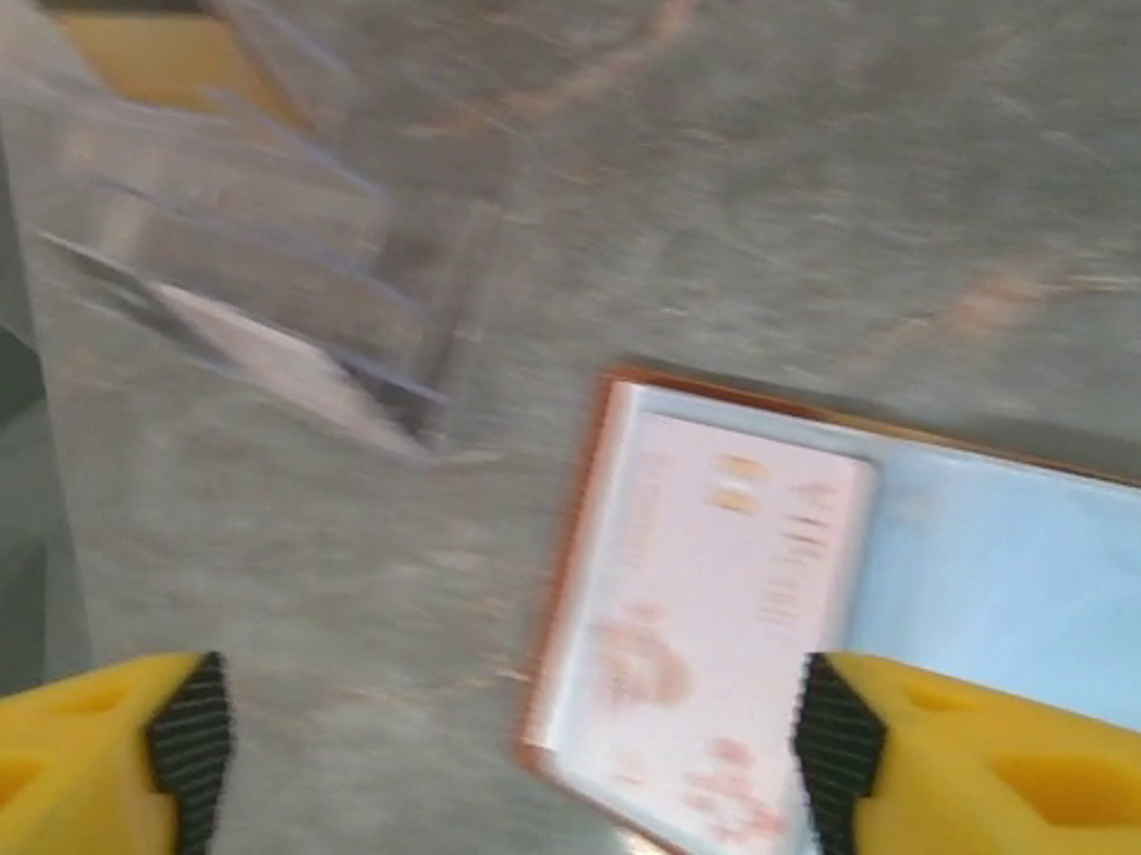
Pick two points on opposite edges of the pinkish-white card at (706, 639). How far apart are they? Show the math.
Physical size: about 8.8 cm
Endpoints: (663, 832), (753, 437)
Apparent size = sqrt((753 - 663)^2 + (832 - 437)^2) = 405 px
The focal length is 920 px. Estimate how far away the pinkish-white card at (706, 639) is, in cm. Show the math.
Distance from the camera = focal length * physical size / apparent size = 920 * 8.8 / 405 = 20.0 cm
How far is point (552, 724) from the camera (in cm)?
22.5
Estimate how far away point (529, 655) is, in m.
0.241
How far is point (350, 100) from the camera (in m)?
0.326
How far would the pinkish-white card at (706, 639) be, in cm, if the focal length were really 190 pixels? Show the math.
Distance from the camera = focal length * physical size / apparent size = 190 * 8.8 / 405 = 4.1 cm
